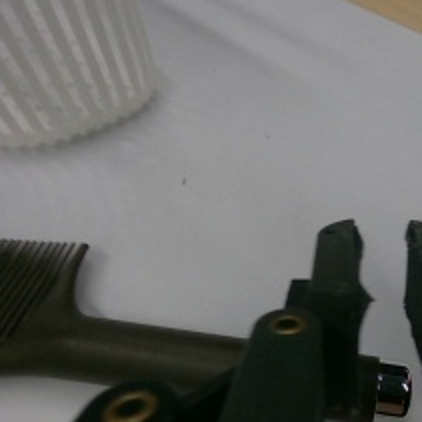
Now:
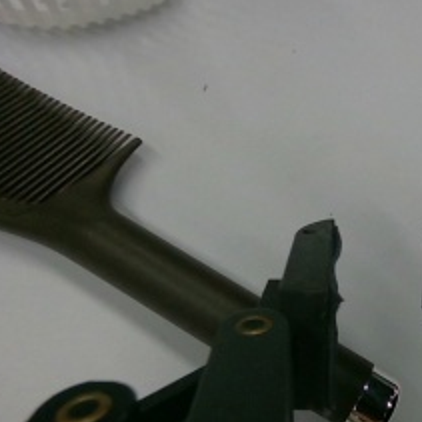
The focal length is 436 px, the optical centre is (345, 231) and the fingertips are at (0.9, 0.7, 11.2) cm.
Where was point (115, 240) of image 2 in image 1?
[99, 338]
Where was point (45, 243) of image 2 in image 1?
[25, 373]
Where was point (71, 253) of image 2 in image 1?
[56, 371]
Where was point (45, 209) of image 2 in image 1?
[15, 338]
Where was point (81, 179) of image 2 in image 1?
[41, 299]
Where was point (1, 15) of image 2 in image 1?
out of view
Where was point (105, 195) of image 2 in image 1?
[71, 304]
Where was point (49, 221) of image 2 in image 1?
[23, 348]
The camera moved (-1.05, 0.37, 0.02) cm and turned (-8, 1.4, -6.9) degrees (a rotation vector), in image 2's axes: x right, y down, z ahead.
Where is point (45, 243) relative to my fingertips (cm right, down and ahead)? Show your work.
Same point in image 1: (25, 373)
Lens distortion: small
Without the rotation = (25, 373) rotated by (8, -1.4, 6.9) degrees = (7, 271)
Parallax in x = 7 − 45 = -38 px
Pixels from centre = 7 − 345 = -338 px
Depth = (focal length × move right − pixels from centre × move ahead) ÷ parallax = (436 × (-1.05) − (-338) × 0.02) ÷ (-38) = (-457.8 − (-6.76)) ÷ (-38) = -451.04 ÷ (-38) = 11.9 cm
Right of the camera = (x − centre x) × depth ÷ focal length = (45 − 345) × 11.9 ÷ 436 = -8.2 cm
Down from the camera = (y − centre y) × depth ÷ focal length = (243 − 231) × 11.9 ÷ 436 = 0.3 cm
From the fingertips = (right, down, depth) − fingertips = (-8.2, 0.3, 11.9) − (0.9, 0.7, 11.2) = (-9.1, -0.4, 0.7) cm
Between the fingers? no
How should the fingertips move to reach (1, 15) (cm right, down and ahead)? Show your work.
Same point in image 1: out of view, so can't triangulate
Depth ≈ 15.7 cm
Right of the camera ≈ -12.5 cm
Down from the camera ≈ -7.9 cm
From the fingertips = (right, down, depth) − fingertips = (-12.5, -7.9, 15.7) − (0.9, 0.7, 11.2) = (-13.4, -8.6, 4.5) cm
Between the fingers? no
